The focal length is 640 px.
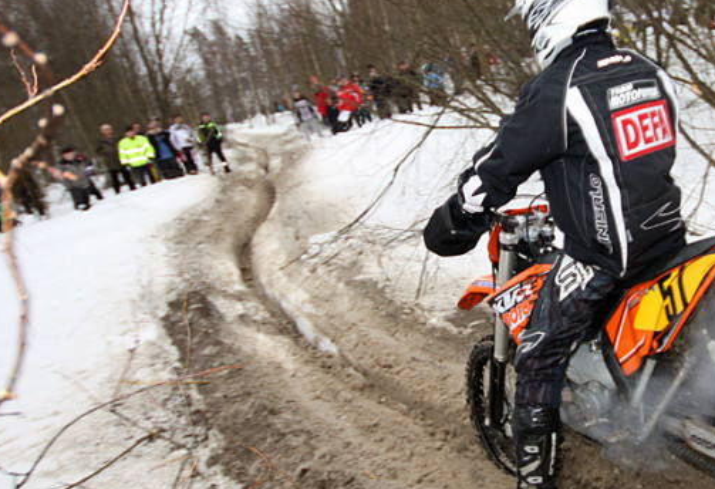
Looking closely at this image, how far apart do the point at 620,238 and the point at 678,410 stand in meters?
0.83

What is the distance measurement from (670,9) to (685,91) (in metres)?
2.38

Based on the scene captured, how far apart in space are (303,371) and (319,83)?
5254 mm

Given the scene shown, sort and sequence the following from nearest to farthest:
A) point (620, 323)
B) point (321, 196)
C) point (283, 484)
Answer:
point (620, 323) < point (283, 484) < point (321, 196)

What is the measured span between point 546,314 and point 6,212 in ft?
7.34

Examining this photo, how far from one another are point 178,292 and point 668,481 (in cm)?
531

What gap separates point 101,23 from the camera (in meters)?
22.4

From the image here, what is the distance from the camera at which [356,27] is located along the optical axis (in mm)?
7254

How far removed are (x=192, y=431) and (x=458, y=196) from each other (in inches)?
105

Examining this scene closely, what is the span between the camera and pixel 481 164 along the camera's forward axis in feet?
8.69

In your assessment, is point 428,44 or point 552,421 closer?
point 552,421

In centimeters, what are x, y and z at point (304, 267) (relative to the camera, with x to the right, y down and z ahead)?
(-59, 28, 732)

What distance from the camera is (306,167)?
15.0 meters

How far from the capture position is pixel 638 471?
3.05 meters

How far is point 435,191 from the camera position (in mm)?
8302

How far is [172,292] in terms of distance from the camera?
22.9 feet

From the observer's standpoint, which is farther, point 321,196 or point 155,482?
point 321,196

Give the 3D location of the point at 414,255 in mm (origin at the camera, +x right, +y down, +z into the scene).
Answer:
(615, 125, 6867)

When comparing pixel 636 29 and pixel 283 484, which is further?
pixel 636 29

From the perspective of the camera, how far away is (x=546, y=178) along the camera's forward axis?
2.68m

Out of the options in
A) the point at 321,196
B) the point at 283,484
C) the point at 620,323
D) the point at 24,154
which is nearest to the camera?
the point at 24,154

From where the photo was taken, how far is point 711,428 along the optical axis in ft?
8.32

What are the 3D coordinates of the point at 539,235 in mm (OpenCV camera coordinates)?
(901, -41, 3151)
